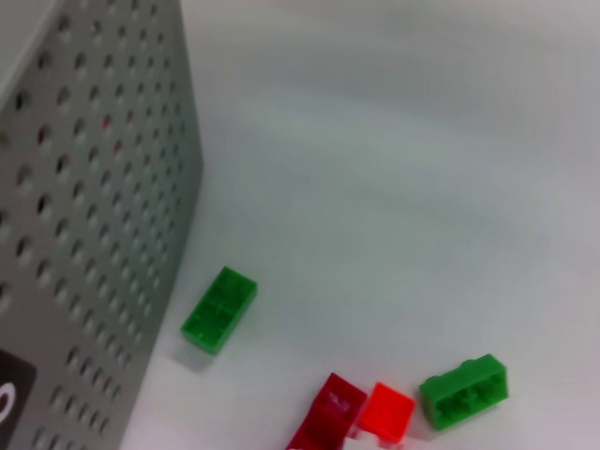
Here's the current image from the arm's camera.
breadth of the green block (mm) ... 17
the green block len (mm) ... 33
